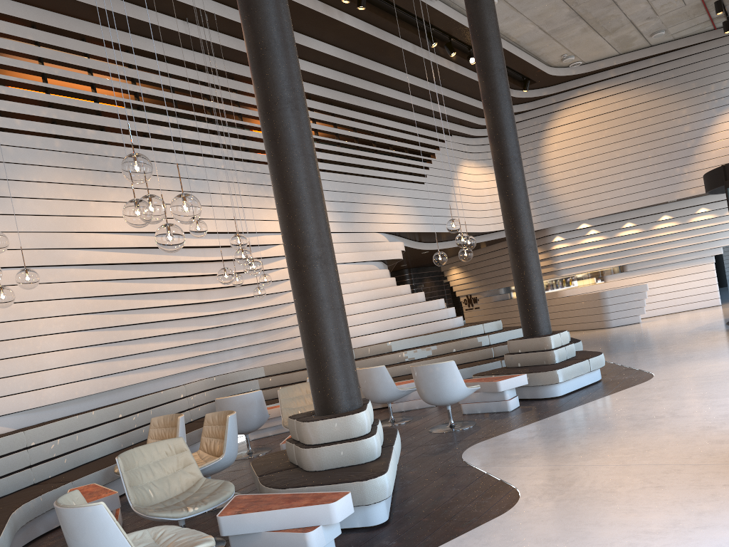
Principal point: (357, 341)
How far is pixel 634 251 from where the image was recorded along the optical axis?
15.8m

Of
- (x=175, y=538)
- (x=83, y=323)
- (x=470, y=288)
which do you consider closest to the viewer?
(x=175, y=538)

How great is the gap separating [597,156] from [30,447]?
13.7 meters

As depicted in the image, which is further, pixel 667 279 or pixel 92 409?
pixel 667 279

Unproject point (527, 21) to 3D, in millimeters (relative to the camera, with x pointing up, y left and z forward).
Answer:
(5862, -3111, 11487)

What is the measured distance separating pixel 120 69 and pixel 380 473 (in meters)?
6.38

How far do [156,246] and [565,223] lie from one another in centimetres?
1099

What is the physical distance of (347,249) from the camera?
1094 centimetres

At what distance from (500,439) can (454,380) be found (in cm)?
94

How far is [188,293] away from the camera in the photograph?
8.50m

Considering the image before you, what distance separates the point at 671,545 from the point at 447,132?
12.9 meters

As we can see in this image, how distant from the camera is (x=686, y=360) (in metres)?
8.44

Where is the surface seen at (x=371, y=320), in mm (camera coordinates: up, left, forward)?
(337, -230, 10273)

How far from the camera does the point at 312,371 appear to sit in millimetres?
4713

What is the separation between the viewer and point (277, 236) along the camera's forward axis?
9579 millimetres

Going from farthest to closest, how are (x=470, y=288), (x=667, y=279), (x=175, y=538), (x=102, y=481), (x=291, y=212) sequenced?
1. (x=470, y=288)
2. (x=667, y=279)
3. (x=102, y=481)
4. (x=291, y=212)
5. (x=175, y=538)

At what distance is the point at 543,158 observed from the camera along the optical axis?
15465 millimetres

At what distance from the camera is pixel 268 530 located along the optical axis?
12.1 feet

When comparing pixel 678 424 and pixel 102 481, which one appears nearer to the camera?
pixel 678 424

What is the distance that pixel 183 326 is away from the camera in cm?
851

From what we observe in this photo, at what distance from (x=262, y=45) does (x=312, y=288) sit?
5.90 ft

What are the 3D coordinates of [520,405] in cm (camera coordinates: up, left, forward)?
(-77, -195, 749)

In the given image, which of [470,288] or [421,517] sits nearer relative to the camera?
[421,517]
